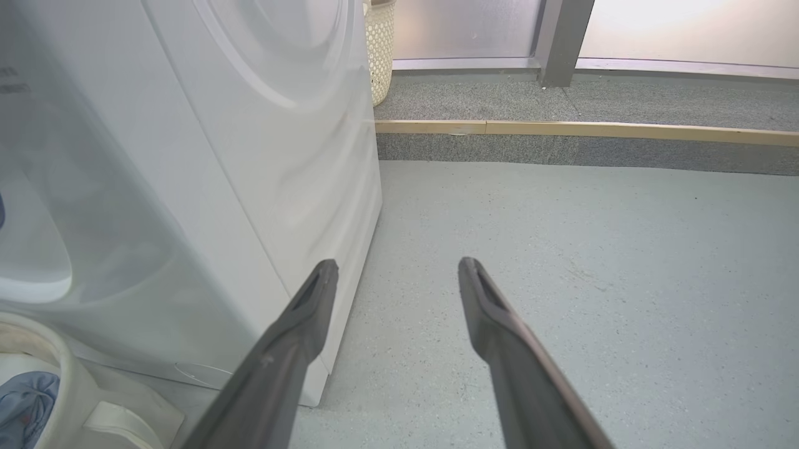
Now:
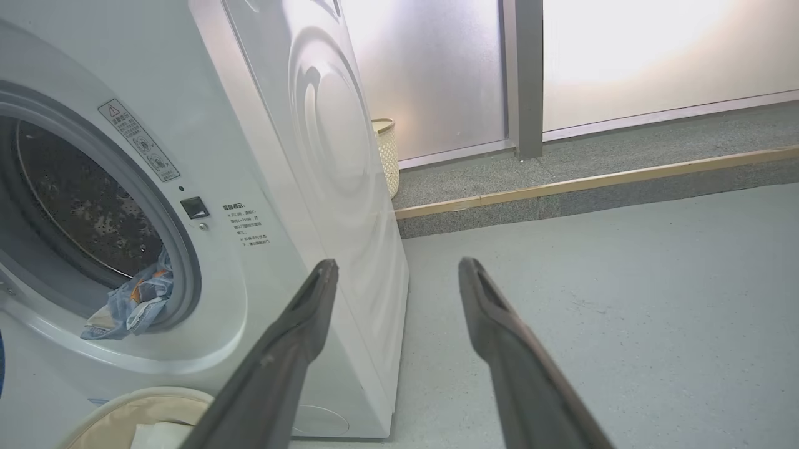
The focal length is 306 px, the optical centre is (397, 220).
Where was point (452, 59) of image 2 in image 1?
out of view
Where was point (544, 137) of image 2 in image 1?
[578, 64]
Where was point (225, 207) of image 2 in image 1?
out of view
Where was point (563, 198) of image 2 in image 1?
[583, 144]
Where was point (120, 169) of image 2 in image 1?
out of view
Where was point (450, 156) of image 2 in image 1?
[457, 66]
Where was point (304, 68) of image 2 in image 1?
out of view
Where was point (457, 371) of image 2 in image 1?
[417, 332]
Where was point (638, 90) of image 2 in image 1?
[704, 27]
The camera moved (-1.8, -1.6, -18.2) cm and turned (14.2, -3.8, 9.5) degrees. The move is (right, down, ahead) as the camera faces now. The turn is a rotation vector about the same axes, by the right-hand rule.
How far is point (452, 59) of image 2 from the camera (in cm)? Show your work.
In image 1: out of view, so can't triangulate
Depth ≈ 110.4 cm
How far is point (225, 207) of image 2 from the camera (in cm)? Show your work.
In image 1: out of view, so can't triangulate
Depth ≈ 30.7 cm
